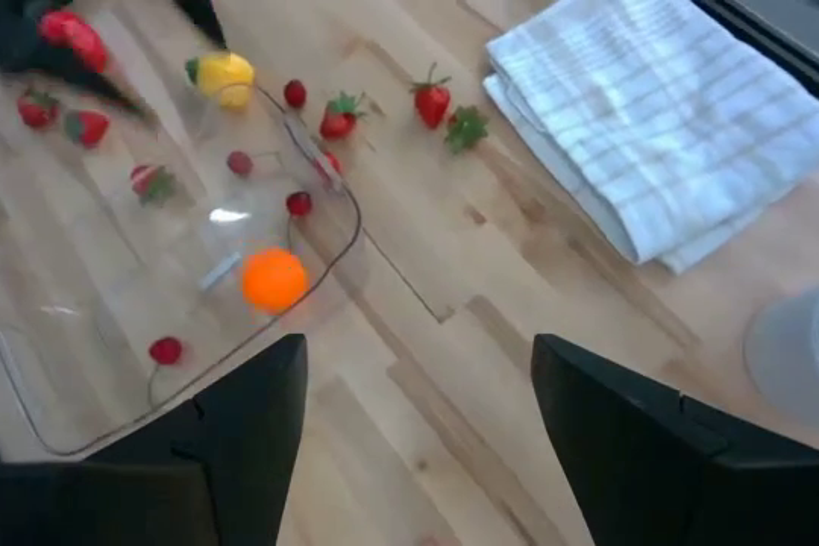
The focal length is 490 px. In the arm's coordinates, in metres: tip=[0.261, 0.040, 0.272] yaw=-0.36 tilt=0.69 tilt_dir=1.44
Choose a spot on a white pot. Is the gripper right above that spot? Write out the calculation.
White pot: pixel (798, 379)
Where the gripper would land: (465, 406)
Offset right in the image ≈ 0.211 m
Offset up in the image ≈ 0.013 m
Image right, in the arm's axes = (cos(yaw), sin(yaw)) = (cos(-0.36), sin(-0.36)) = (0.936, -0.352)
Image up, in the arm's axes = (-sin(yaw), cos(yaw)) = (0.352, 0.936)
Move = offset right * image right + offset up * image up = 0.211 * (0.936, -0.352) + 0.013 * (0.352, 0.936) = (0.202, -0.062) m
Goal = tip + move = (0.261, 0.040) + (0.202, -0.062) = (0.463, -0.022) m
Length of the move = sqrt(0.202^2 + (-0.062)^2) = 0.211 m
Lined up (within 0.02 m)? 0.211 >= 0.02, so no
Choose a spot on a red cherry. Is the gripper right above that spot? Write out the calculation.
Red cherry: pixel (167, 348)
Where the gripper would land: (465, 406)
Offset right in the image ≈ -0.241 m
Offset up in the image ≈ 0.046 m
Image right, in the arm's axes = (cos(yaw), sin(yaw)) = (cos(-0.36), sin(-0.36)) = (0.936, -0.352)
Image up, in the arm's axes = (-sin(yaw), cos(yaw)) = (0.352, 0.936)
Move = offset right * image right + offset up * image up = -0.241 * (0.936, -0.352) + 0.046 * (0.352, 0.936) = (-0.209, 0.128) m
Goal = tip + move = (0.261, 0.040) + (-0.209, 0.128) = (0.052, 0.168) m
Length of the move = sqrt((-0.209)^2 + 0.128^2) = 0.245 m
Lined up (within 0.02 m)? 0.245 >= 0.02, so no
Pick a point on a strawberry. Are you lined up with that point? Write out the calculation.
Strawberry: pixel (429, 91)
Where the gripper would land: (465, 406)
Offset right in the image ≈ -0.018 m
Offset up in the image ≈ 0.264 m
Image right, in the arm's axes = (cos(yaw), sin(yaw)) = (cos(-0.36), sin(-0.36)) = (0.936, -0.352)
Image up, in the arm's axes = (-sin(yaw), cos(yaw)) = (0.352, 0.936)
Move = offset right * image right + offset up * image up = -0.018 * (0.936, -0.352) + 0.264 * (0.352, 0.936) = (0.076, 0.253) m
Goal = tip + move = (0.261, 0.040) + (0.076, 0.253) = (0.337, 0.293) m
Length of the move = sqrt(0.076^2 + 0.253^2) = 0.264 m
Lined up (within 0.02 m)? 0.264 >= 0.02, so no
